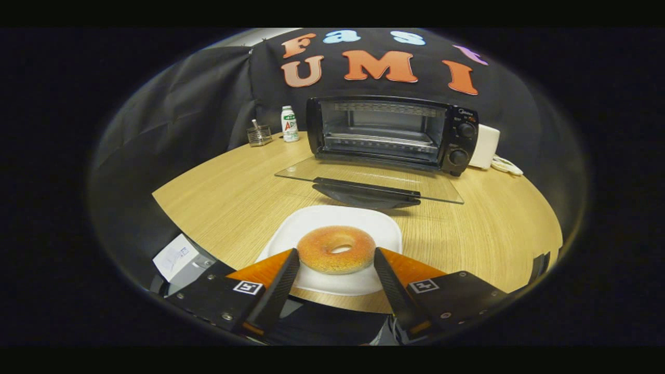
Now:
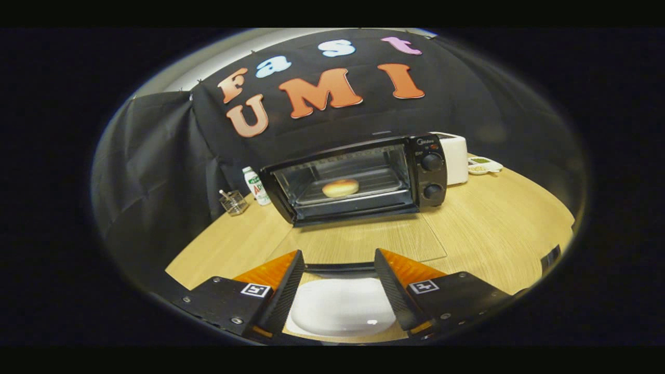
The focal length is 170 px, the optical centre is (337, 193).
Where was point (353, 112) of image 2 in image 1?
[404, 88]
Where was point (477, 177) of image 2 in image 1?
[497, 172]
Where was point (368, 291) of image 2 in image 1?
[374, 217]
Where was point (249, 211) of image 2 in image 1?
[271, 145]
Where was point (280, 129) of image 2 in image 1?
[329, 85]
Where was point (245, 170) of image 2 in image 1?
[285, 108]
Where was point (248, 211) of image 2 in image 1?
[269, 145]
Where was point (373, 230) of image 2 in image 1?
[391, 176]
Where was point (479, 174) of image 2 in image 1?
[499, 170]
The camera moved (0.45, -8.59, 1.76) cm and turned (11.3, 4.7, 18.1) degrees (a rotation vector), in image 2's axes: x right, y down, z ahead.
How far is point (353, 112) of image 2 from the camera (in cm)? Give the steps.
In image 1: (404, 88)
Lens distortion: too large to triangulate
Estimated depth ≈ 71.3 cm
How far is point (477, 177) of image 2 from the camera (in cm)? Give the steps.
In image 1: (497, 172)
Lens distortion: too large to triangulate
Estimated depth ≈ 36.9 cm
